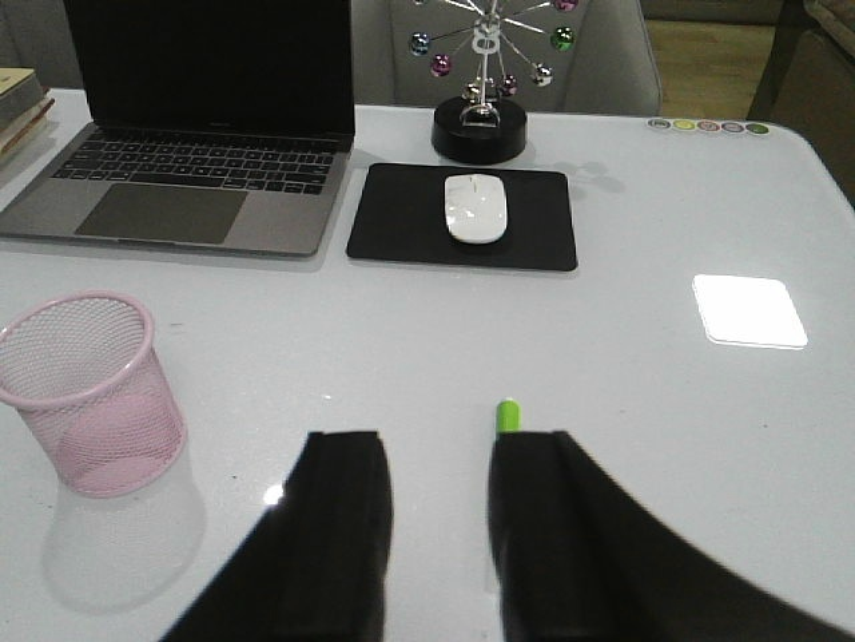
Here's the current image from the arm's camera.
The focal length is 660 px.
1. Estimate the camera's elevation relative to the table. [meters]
0.376 m.
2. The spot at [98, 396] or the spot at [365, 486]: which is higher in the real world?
The spot at [365, 486].
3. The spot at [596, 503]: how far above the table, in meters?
0.298 m.
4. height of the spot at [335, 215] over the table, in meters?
0.000 m.
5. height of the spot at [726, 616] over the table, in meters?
0.310 m.
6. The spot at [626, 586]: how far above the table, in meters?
0.306 m.
